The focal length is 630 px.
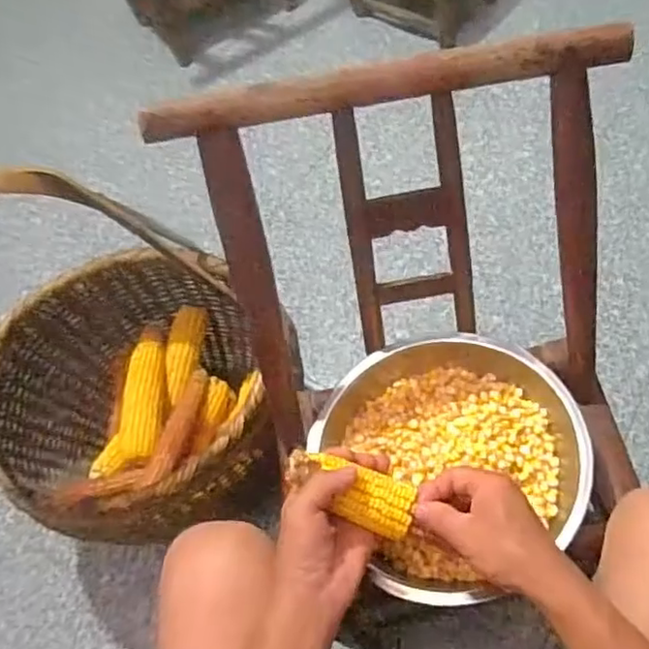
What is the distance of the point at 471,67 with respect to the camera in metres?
0.50

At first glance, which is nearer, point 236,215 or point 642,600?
point 642,600

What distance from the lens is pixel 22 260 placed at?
1293 millimetres

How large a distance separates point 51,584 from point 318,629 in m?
0.73

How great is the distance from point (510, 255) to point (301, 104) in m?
0.71

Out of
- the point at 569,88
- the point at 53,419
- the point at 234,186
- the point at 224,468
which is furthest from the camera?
the point at 53,419

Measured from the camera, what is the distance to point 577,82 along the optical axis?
0.50 m

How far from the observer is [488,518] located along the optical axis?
1.564ft

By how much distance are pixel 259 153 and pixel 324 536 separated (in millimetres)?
1072

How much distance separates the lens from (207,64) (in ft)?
5.06

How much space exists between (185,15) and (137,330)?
835mm

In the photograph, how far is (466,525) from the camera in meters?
0.49

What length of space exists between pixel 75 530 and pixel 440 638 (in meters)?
0.50

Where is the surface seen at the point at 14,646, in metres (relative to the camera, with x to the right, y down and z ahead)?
(-0.446, 0.479, 1.010)

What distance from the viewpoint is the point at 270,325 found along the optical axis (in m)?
0.61

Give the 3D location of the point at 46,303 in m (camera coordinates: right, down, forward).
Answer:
(-0.377, -0.028, 0.954)

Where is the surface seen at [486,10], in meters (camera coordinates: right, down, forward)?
(0.389, -0.733, 1.431)

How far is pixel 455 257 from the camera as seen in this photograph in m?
0.62

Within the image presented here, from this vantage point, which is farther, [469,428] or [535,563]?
[469,428]

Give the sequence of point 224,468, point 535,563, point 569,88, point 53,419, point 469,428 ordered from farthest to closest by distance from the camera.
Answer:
1. point 53,419
2. point 224,468
3. point 469,428
4. point 569,88
5. point 535,563

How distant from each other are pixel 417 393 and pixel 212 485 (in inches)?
10.76

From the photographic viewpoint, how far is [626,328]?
100.8 centimetres

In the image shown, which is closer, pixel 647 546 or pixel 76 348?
pixel 647 546
